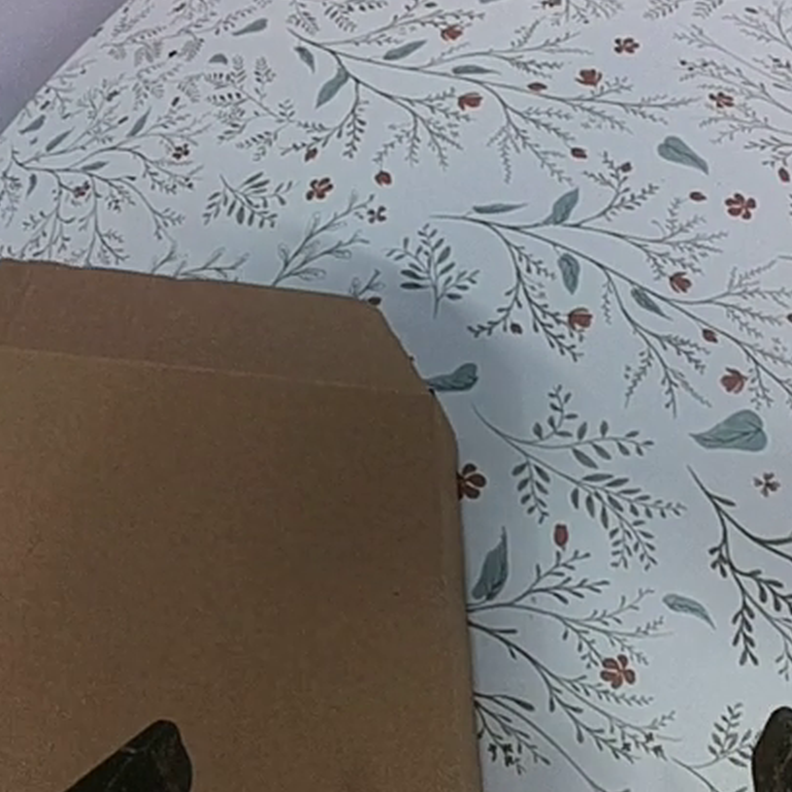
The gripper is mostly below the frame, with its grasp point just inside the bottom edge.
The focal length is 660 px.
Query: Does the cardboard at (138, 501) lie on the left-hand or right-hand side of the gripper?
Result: Left.
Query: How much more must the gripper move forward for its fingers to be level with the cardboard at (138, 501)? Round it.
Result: 9 cm.
